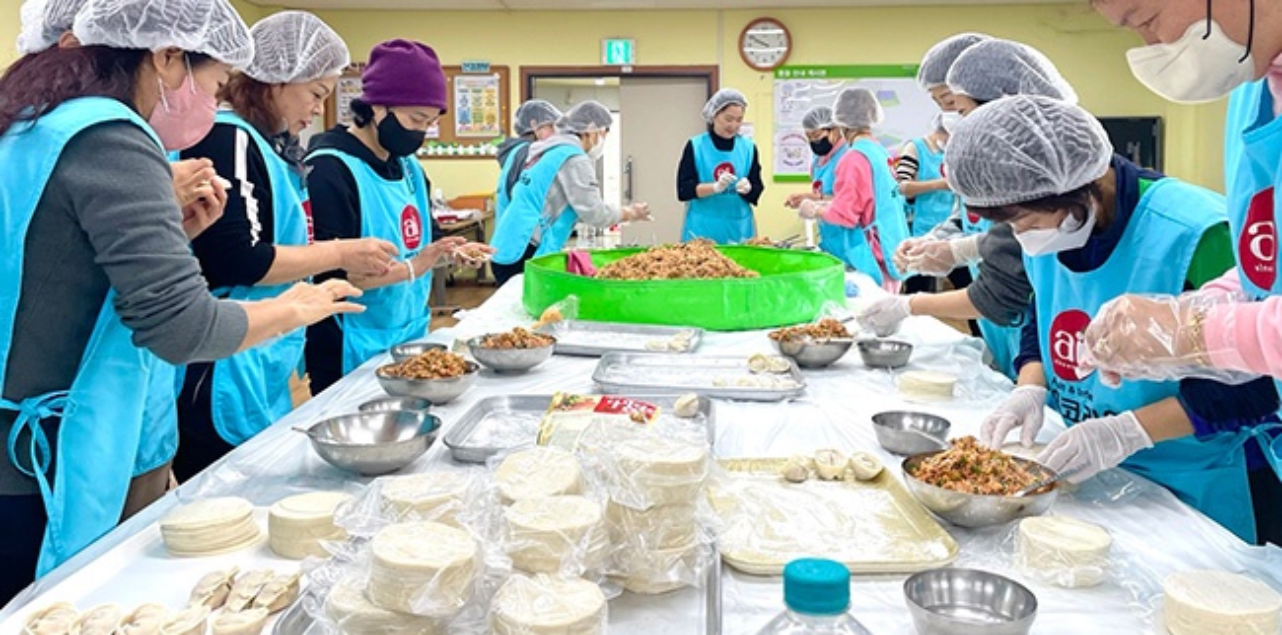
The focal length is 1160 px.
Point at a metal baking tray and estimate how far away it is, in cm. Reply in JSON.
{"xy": [523, 423], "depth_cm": 203.7}
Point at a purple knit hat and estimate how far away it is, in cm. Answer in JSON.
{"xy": [405, 75], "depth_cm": 267.5}
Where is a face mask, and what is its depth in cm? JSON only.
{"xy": [1192, 66], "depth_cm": 144.8}
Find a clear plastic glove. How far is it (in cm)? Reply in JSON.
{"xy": [1154, 338], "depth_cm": 144.6}
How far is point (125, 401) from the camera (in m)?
1.68
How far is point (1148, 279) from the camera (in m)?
1.78
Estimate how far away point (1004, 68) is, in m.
2.37
